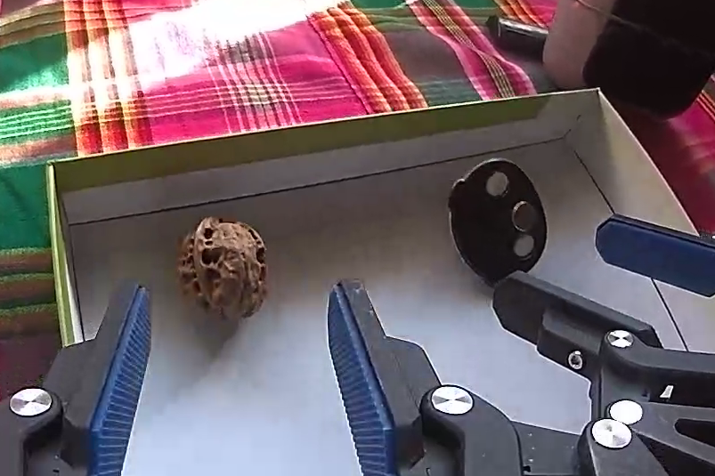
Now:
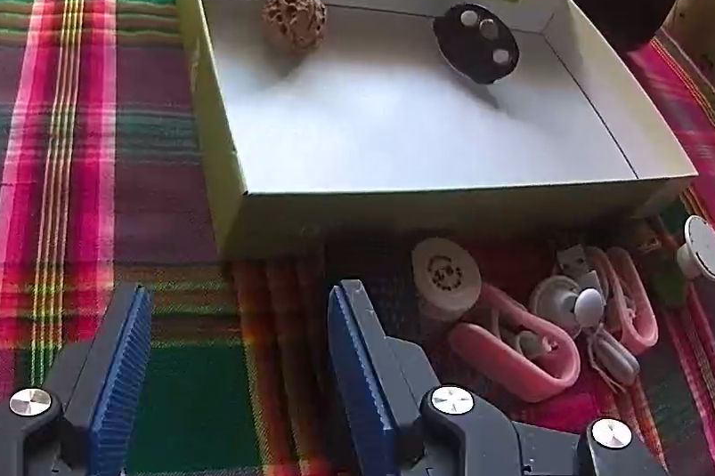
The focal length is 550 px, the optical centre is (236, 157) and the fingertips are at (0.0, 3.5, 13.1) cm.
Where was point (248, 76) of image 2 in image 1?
[160, 374]
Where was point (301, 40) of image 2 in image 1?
[232, 314]
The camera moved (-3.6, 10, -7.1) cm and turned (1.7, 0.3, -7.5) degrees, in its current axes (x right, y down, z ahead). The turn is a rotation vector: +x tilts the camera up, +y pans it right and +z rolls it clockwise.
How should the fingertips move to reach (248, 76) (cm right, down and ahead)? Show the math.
Match in image 1: (160, 374)
Lens distortion: large, but it has little effect on this depth
With the camera's turn undone = (160, 374) rotated by (-1.7, -0.3, 7.5) degrees = (127, 381)
Disparity in y = 381 - 76 = 305 px
Pixels from centre = 381 - 157 = 224 px
Depth = (focal length · move down - pixels from centre · move ahead) / disparity = (550 · 10 - 224 · (-7.1)) / 305 = (5500 - (-1590.4)) / 305 = 7090.4 / 305 = 23.2 cm
Right of the camera = (x - centre x) · depth / focal length = (248 - 236) · 23.2 / 550 = 0.5 cm
Down from the camera = (y - centre y) · depth / focal length = (76 - 157) · 23.2 / 550 = -3.4 cm
From the fingertips = (right, down, depth) - fingertips = (0.5, -3.4, 23.2) - (0.0, 3.5, 13.1) = (0.5, -6.9, 10.1) cm
Between the fingers? no
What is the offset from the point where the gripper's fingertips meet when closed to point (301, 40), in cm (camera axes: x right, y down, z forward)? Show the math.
Match in image 1: (232, 314)
Lens distortion: small
With the camera's turn undone = (232, 314) rotated by (-1.7, -0.3, 7.5) degrees = (207, 330)
Disparity in y = 330 - 40 = 290 px
Pixels from centre = 330 - 157 = 173 px
Depth = (focal length · move down - pixels from centre · move ahead) / disparity = (550 · 10 - 173 · (-7.1)) / 290 = (5500 - (-1228.3)) / 290 = 6728.3 / 290 = 23.2 cm
Right of the camera = (x - centre x) · depth / focal length = (301 - 236) · 23.2 / 550 = 2.7 cm
Down from the camera = (y - centre y) · depth / focal length = (40 - 157) · 23.2 / 550 = -4.9 cm
From the fingertips = (right, down, depth) - fingertips = (2.7, -4.9, 23.2) - (0.0, 3.5, 13.1) = (2.7, -8.4, 10.1) cm
Between the fingers? no
